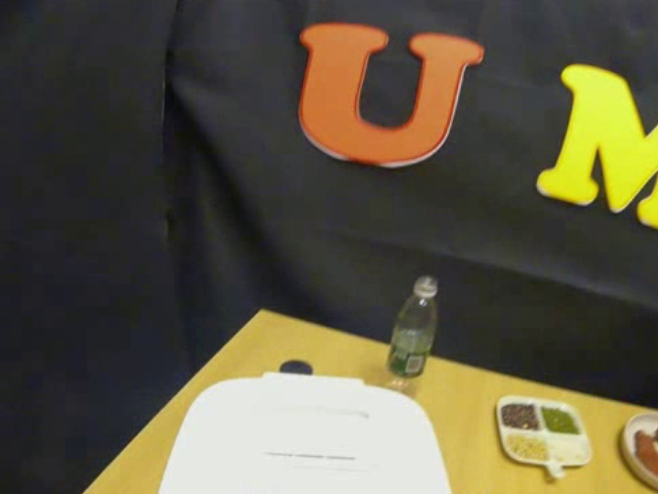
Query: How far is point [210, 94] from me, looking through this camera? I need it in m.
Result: Maybe 0.746 metres.
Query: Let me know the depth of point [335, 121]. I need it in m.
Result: Roughly 0.733 metres.
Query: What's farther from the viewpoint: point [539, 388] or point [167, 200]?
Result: Probably point [167, 200].
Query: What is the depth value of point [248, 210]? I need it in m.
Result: Looks like 0.813 metres.
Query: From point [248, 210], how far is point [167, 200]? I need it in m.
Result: Just about 0.164 metres.
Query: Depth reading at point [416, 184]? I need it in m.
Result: Somewhere near 0.723 metres.
